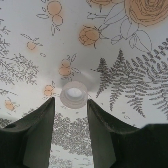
**What is the projected distance from the fingertips to the white cap located at (74,95) along the approach direction? Give it in millimetres. No need to be exact.**
5

**How far is the white cap located at (74,95) laterally from where the fingertips are? Give it in millimetres. No need to be exact.**
right 4

